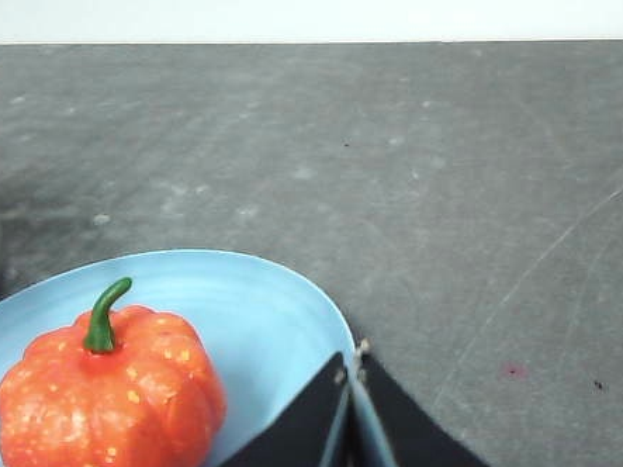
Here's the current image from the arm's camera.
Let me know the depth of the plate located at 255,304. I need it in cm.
33.4 cm

